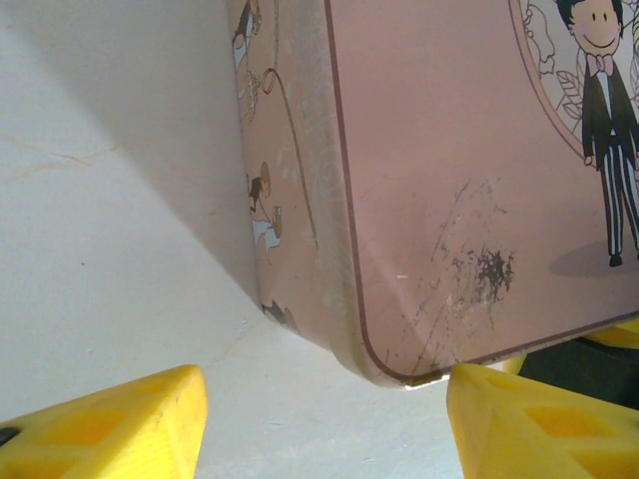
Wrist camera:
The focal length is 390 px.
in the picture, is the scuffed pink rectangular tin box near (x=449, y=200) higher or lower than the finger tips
higher

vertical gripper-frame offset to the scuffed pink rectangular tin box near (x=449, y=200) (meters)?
up: 0.037 meters

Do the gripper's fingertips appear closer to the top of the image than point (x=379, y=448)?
yes

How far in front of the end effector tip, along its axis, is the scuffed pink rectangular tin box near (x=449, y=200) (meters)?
about 0.027 meters

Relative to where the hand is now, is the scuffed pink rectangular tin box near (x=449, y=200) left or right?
right

